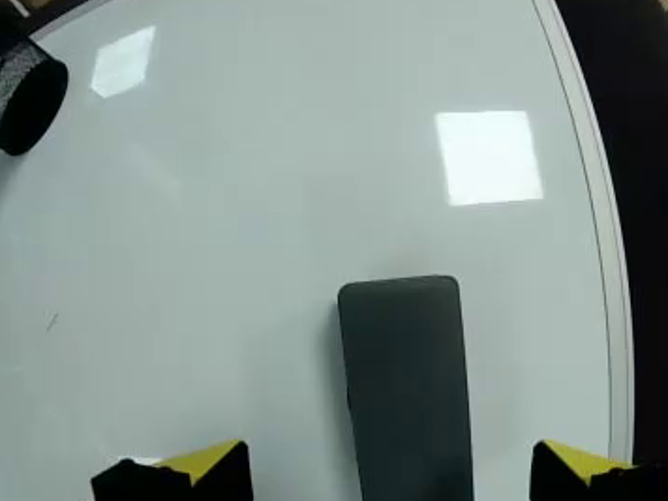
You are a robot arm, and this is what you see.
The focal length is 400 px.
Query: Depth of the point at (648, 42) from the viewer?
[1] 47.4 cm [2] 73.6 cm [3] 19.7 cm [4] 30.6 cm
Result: 3
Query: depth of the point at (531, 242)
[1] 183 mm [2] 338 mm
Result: 1
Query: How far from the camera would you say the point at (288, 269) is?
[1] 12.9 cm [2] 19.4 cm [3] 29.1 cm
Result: 2
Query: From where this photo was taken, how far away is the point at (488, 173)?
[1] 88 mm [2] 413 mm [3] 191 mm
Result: 3
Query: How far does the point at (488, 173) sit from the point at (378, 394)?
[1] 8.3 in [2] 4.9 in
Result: 2
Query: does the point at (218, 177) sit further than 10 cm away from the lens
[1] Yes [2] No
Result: 1
